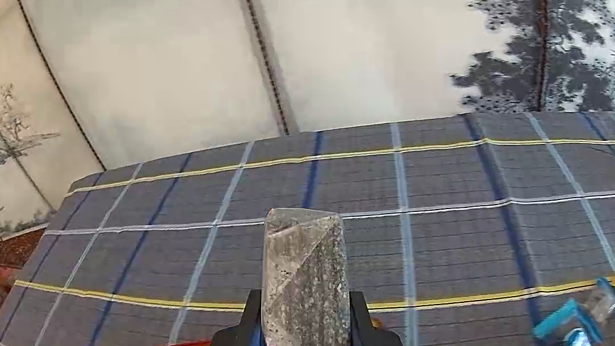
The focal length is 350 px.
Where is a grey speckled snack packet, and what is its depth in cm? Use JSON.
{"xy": [304, 266], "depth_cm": 10.7}
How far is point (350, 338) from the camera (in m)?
0.095
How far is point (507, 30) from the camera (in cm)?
46.3
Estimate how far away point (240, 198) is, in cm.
42.2
